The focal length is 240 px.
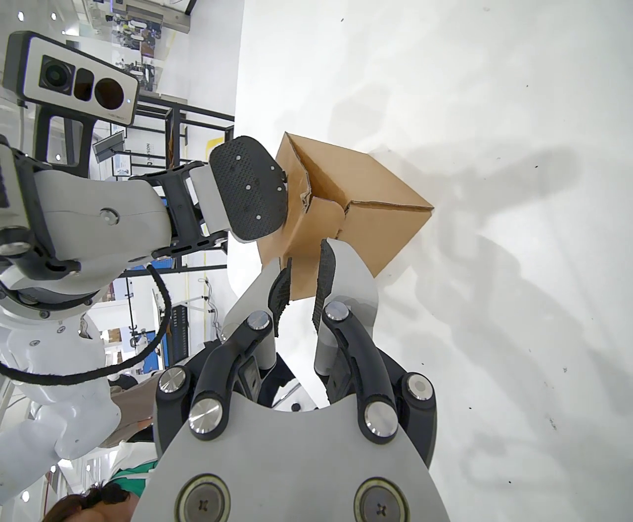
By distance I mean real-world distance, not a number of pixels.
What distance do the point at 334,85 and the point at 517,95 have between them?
160 mm

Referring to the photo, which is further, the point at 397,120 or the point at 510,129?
the point at 397,120

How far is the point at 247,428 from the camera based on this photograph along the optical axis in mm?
60

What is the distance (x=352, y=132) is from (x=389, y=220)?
0.359 ft

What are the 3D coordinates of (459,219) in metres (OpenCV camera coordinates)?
(0.096, -0.023, 0.141)

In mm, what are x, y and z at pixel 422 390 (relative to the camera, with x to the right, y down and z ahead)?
(35, 38, 67)

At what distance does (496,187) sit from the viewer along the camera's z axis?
122 mm

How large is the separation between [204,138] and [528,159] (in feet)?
10.83

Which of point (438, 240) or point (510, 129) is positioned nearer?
point (510, 129)

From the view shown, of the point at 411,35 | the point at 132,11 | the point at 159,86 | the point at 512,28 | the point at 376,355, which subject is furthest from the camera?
the point at 159,86

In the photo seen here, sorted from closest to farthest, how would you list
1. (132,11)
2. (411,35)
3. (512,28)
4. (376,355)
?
(376,355)
(512,28)
(411,35)
(132,11)

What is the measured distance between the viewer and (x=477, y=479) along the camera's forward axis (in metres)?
0.14

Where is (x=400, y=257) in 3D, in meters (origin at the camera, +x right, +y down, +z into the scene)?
(0.074, 0.000, 0.178)

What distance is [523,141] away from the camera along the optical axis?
0.11m

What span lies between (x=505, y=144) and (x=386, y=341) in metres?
0.16

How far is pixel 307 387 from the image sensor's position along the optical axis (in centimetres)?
30.7

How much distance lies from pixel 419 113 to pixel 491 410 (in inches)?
7.63

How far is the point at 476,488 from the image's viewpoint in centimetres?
14.0

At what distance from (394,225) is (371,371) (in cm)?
10.8

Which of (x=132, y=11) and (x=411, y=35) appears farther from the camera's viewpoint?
(x=132, y=11)

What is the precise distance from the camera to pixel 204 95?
2685 millimetres

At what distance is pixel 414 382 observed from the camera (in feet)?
0.22

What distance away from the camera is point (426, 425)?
0.06 meters
